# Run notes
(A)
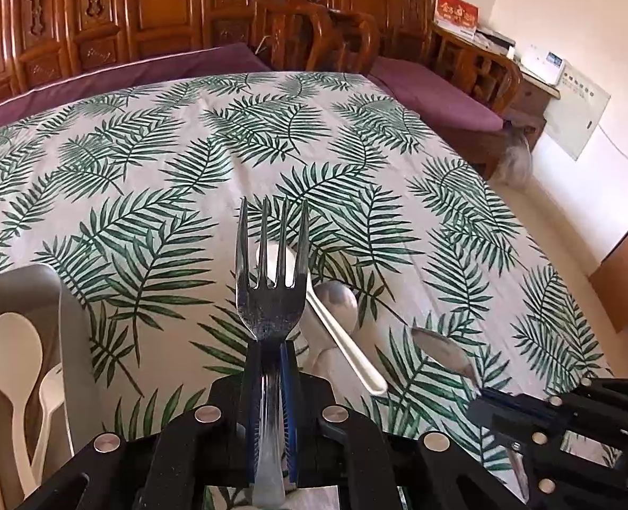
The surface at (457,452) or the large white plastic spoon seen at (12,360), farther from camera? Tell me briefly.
That would be the large white plastic spoon seen at (12,360).
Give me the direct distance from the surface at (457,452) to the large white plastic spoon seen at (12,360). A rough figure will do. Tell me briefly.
Straight line: 0.26 m.
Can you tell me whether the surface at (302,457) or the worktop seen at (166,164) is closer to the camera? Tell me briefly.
That's the surface at (302,457).
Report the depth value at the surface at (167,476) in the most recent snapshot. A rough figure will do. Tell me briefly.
I'd estimate 0.05 m.
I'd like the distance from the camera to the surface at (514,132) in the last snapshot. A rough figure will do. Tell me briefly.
Estimated at 1.33 m.
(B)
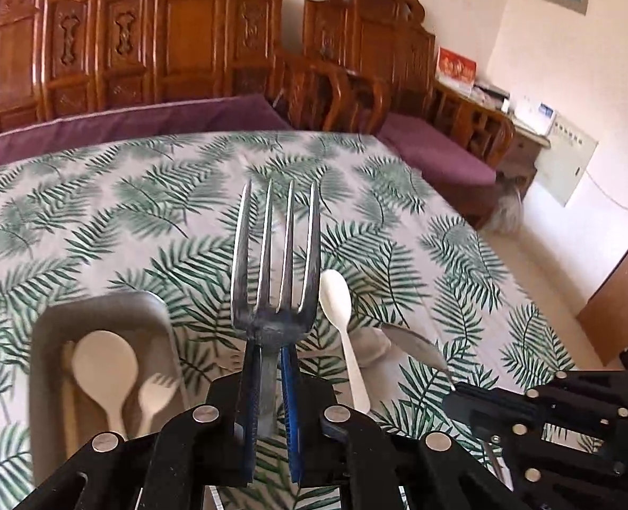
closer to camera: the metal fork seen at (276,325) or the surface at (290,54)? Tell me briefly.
I'd say the metal fork seen at (276,325).
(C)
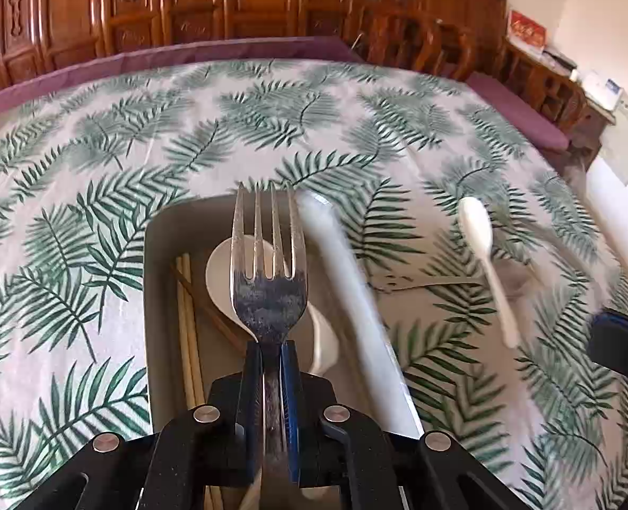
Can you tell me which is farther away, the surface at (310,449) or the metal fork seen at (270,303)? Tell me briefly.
It's the metal fork seen at (270,303).
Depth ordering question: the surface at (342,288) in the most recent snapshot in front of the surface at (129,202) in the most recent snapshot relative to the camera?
Yes.
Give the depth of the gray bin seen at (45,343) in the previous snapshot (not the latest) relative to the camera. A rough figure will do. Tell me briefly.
Depth: 0.20 m.
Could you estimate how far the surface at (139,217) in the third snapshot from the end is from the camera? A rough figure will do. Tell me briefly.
About 0.28 m.
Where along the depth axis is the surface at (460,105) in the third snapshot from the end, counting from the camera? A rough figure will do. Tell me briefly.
The depth is 0.95 m.
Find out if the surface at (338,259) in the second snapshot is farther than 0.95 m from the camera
No.
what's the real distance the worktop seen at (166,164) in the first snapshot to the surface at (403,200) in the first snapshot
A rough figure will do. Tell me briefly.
~0.27 m
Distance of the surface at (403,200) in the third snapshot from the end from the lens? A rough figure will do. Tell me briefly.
Close to 0.36 m.
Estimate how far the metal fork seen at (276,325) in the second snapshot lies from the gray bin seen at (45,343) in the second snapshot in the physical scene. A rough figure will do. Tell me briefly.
About 0.23 m.
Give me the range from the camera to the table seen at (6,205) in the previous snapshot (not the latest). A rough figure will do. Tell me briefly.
It's about 0.34 m away.
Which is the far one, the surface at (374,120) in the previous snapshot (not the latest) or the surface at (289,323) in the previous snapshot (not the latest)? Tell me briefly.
The surface at (374,120) in the previous snapshot (not the latest).
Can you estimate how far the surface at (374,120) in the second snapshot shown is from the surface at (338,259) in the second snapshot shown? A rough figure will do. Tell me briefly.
0.59 m
